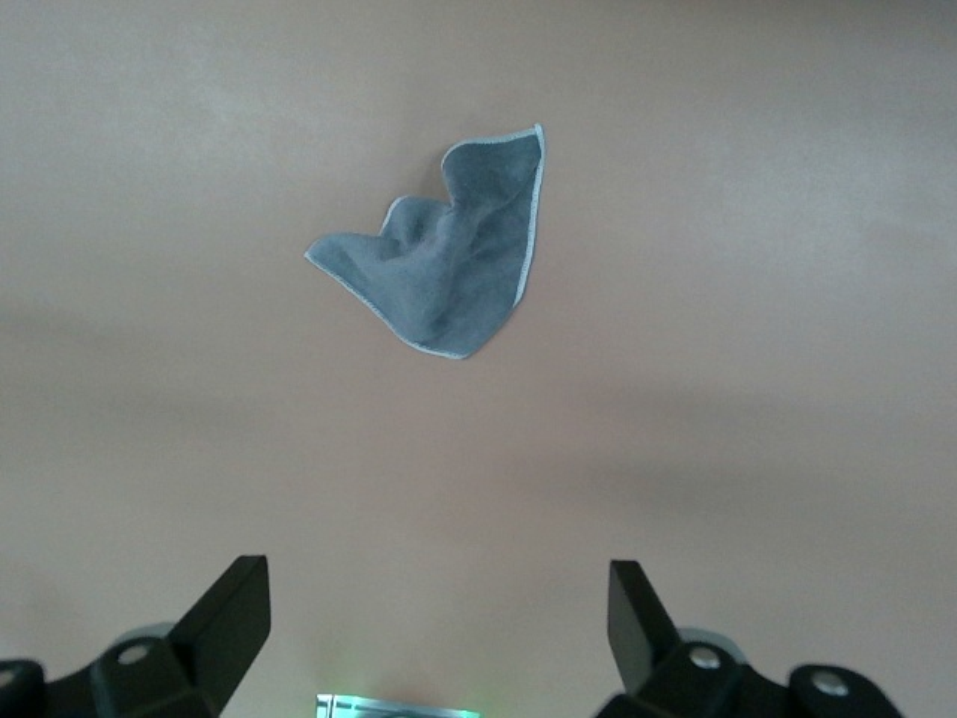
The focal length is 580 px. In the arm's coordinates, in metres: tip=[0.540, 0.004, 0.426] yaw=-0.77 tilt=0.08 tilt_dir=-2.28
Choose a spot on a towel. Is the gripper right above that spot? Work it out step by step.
Towel: pixel (443, 272)
Going straight down, the gripper lands at: (464, 336)
Offset right in the image ≈ -0.018 m
Offset up in the image ≈ 0.065 m
Image right, in the arm's axes = (cos(yaw), sin(yaw)) = (cos(-0.77), sin(-0.77)) = (0.718, -0.696)
Image up, in the arm's axes = (-sin(yaw), cos(yaw)) = (0.696, 0.718)
Move = offset right × image right + offset up × image up = -0.018 × (0.718, -0.696) + 0.065 × (0.696, 0.718) = (0.032, 0.059) m
Goal = tip + move = (0.540, 0.004) + (0.032, 0.059) = (0.572, 0.063) m
Distance to move = √(0.032² + 0.059²) = 0.067 m
Lined up (within 0.02 m)? 0.067 ≥ 0.02, so no
